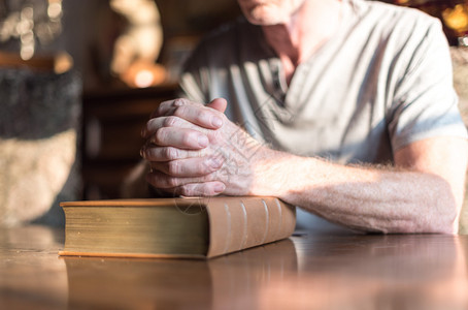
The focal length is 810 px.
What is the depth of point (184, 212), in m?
0.685
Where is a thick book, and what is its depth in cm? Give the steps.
Location: (174, 225)
Opposite edges: (65, 229), (294, 221)
Apparent size = sqrt((294 - 65)^2 + (229 - 221)^2) = 229 px
Actual size: about 20.0 cm
Distance from the camera = focal length * actual size / apparent size = 810 * 20.0 / 229 = 70.7 cm
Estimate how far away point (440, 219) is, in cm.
96.3
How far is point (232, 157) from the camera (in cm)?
92.2
